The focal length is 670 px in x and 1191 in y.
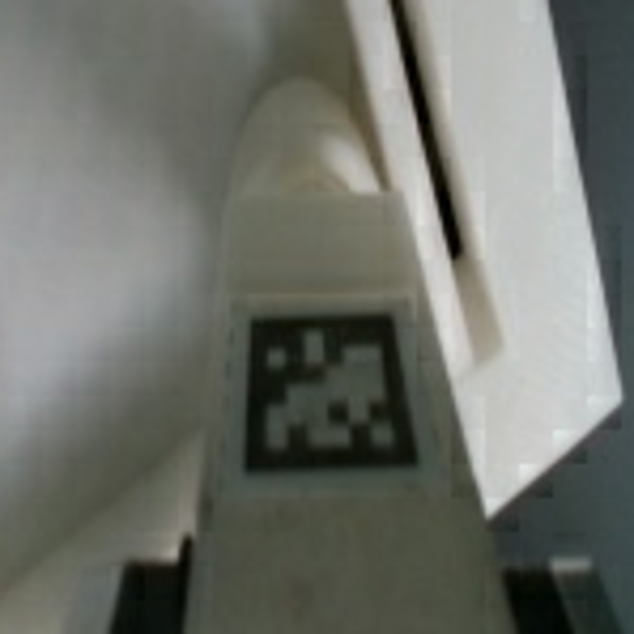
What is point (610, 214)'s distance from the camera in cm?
16.8

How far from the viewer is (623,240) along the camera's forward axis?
17.0cm

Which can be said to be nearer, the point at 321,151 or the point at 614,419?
the point at 321,151

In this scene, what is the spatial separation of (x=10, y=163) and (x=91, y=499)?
0.05 metres

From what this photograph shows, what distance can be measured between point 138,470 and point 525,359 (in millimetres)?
94

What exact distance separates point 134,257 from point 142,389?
0.02 metres

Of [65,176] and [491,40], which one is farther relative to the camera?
[65,176]

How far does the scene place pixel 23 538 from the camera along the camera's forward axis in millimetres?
170

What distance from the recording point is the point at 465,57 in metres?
0.12

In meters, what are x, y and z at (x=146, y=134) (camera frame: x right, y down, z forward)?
(-0.038, -0.023, 0.149)

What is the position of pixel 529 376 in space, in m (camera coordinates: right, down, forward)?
(0.044, 0.007, 0.142)

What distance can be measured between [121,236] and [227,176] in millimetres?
26

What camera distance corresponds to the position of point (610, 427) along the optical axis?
183 mm

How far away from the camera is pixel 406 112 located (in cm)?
13.2

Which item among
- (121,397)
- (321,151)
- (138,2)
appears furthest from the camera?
(121,397)

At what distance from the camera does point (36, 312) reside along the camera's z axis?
15.6 cm

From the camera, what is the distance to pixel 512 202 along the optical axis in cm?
13.3
